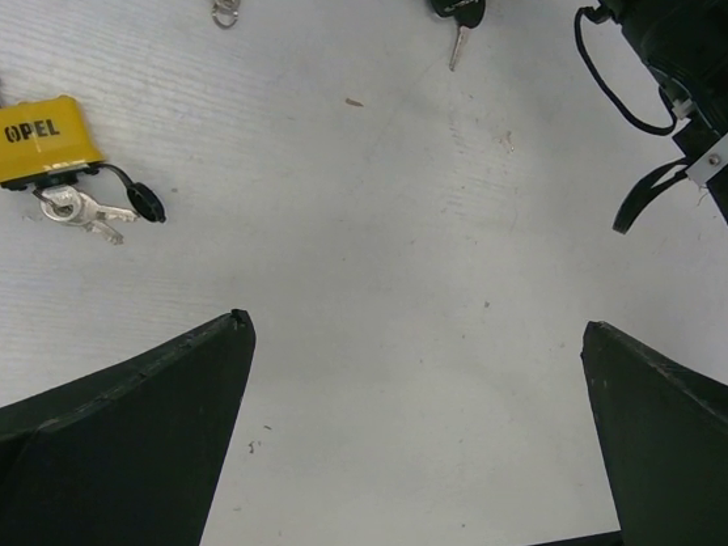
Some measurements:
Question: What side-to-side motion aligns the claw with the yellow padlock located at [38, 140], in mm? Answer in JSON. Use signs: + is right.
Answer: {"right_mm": -188}

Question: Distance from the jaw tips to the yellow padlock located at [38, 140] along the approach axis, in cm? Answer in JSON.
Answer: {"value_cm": 13.4}

